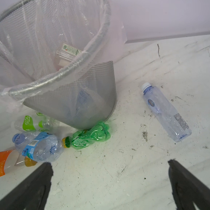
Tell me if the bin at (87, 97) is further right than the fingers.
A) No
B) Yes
A) No
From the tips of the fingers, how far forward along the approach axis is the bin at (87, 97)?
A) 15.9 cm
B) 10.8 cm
A) 15.9 cm
